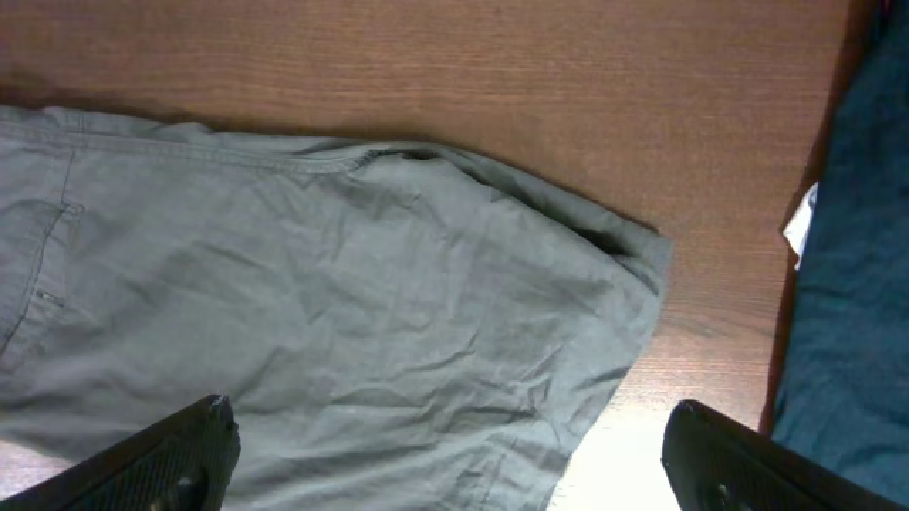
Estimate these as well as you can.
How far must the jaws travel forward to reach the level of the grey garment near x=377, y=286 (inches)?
The axial distance from the jaws to the grey garment near x=377, y=286 is 9.5 in.
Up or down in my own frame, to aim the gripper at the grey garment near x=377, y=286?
For pointing at the grey garment near x=377, y=286, the required vertical shift in the end effector's frame is down.
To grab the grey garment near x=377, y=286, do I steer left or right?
The grey garment near x=377, y=286 is positioned to the gripper's left.
